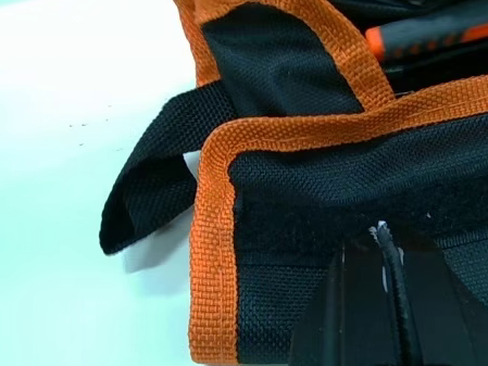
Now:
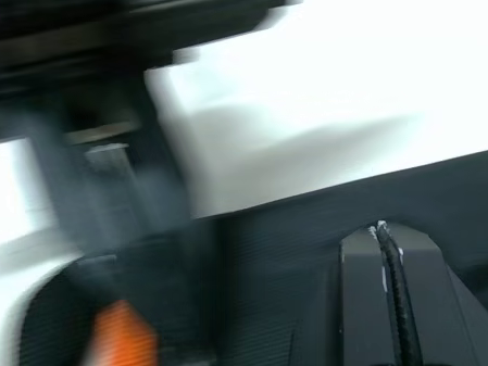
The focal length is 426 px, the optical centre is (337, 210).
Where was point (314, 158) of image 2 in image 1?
hidden
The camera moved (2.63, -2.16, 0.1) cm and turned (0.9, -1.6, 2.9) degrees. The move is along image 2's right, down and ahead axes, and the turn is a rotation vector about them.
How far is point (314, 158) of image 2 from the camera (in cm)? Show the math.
In image 1: hidden, so can't triangulate
Depth: about 14.3 cm
